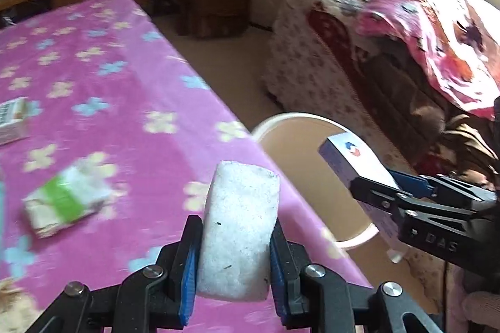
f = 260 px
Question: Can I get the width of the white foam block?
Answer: Around 1.1 inches across.

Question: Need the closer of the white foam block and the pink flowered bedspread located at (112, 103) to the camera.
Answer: The white foam block sits closer.

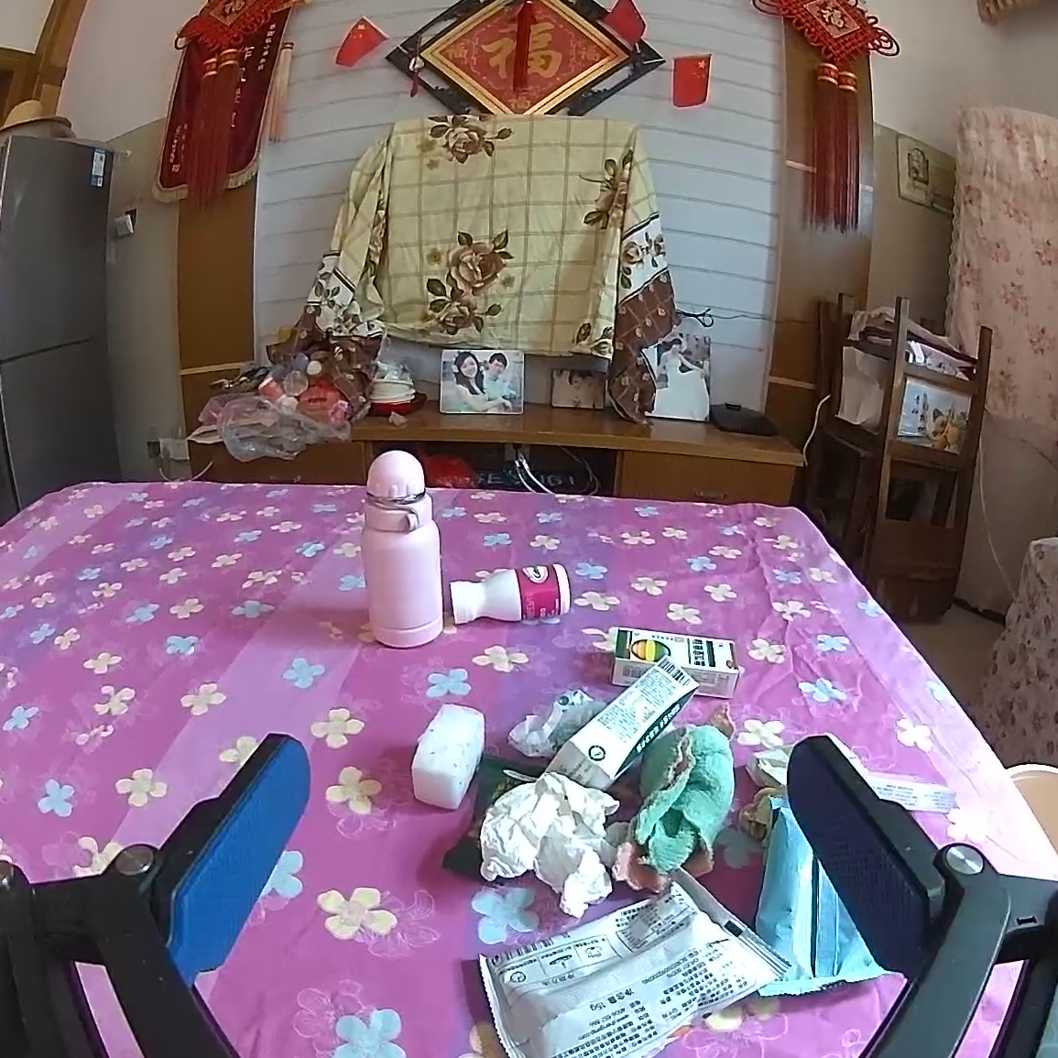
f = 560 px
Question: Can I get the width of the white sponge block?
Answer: Around 1.6 inches across.

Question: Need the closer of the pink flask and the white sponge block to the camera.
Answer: The white sponge block sits closer.

